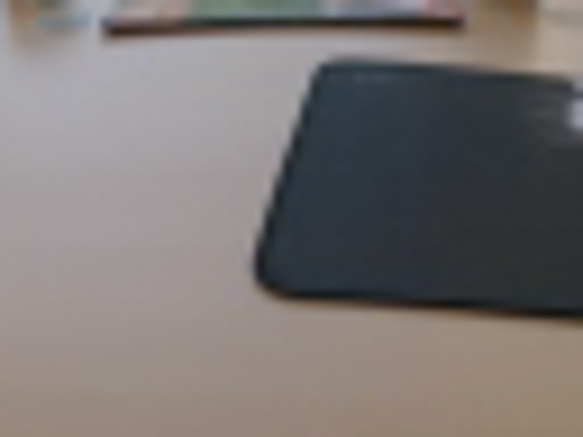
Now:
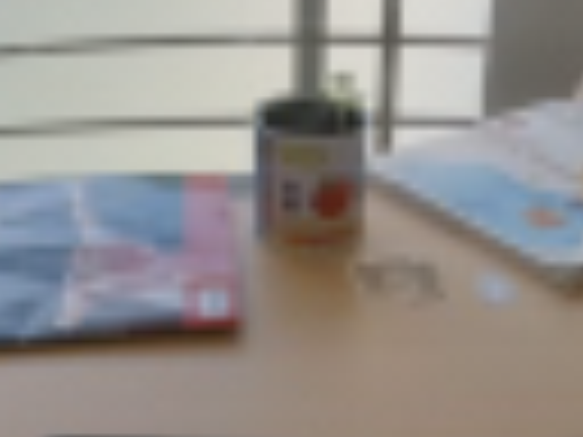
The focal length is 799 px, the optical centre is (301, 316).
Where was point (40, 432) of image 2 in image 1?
[322, 59]
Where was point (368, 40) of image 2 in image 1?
out of view
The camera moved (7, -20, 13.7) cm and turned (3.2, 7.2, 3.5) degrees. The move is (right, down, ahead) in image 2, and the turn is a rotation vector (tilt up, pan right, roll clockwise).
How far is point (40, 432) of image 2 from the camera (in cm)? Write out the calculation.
In image 1: (322, 59)
Lens distortion: too large to triangulate
Depth by eye ≈ 38.5 cm
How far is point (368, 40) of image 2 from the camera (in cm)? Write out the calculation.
In image 1: out of view, so can't triangulate
Depth by eye ≈ 178.0 cm
